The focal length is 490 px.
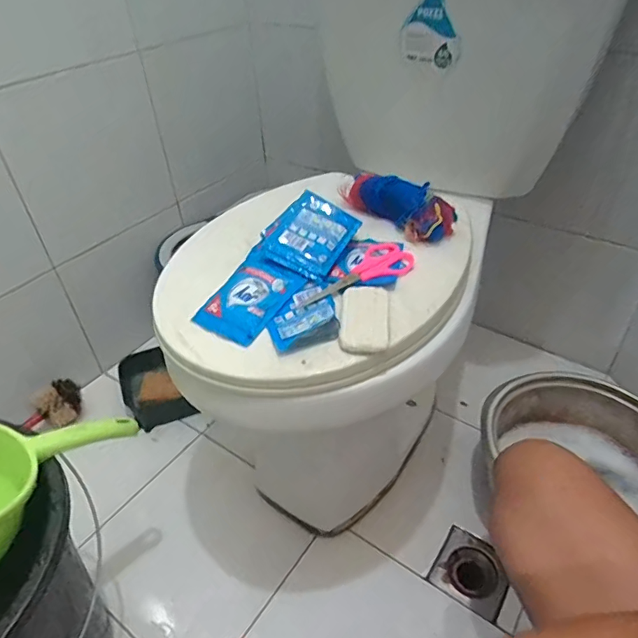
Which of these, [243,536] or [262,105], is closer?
[243,536]

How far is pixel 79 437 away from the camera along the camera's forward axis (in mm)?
552

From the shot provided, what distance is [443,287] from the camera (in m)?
0.55

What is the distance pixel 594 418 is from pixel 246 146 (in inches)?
41.64

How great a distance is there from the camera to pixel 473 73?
819 mm

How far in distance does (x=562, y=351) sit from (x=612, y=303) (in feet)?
0.54

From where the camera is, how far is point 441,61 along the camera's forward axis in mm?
676

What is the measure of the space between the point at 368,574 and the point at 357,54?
0.79m

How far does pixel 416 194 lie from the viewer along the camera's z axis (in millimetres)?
608

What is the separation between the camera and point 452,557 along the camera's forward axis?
78.4cm

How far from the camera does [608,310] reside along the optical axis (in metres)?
0.98

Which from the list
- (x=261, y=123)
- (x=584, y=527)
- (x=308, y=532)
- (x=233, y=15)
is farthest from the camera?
(x=261, y=123)

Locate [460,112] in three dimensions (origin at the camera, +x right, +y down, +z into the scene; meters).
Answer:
(0.265, -0.387, 0.923)

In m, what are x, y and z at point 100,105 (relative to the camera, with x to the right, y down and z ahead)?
(-0.451, -0.440, 1.017)

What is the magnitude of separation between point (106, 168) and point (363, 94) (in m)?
0.62

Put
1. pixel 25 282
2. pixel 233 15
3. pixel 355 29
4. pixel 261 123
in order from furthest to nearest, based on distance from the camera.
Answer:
pixel 261 123 → pixel 233 15 → pixel 25 282 → pixel 355 29

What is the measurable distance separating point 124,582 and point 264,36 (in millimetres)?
1129

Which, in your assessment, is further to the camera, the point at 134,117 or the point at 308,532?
the point at 134,117

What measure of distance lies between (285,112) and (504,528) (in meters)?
1.02

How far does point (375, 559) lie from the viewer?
2.522 ft

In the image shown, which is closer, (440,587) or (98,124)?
(440,587)

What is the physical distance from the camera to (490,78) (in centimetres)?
77.7

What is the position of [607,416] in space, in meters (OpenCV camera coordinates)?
(0.490, 0.166, 0.837)
